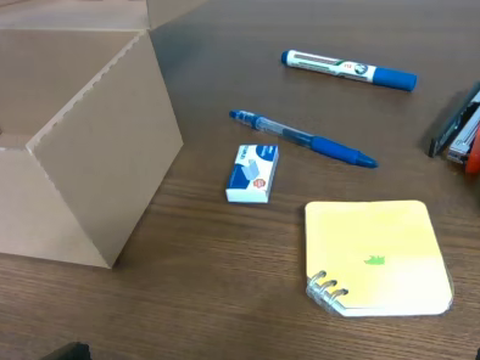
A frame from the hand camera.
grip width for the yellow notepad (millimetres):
80
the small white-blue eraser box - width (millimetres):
30
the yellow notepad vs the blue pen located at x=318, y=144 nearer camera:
yellow notepad
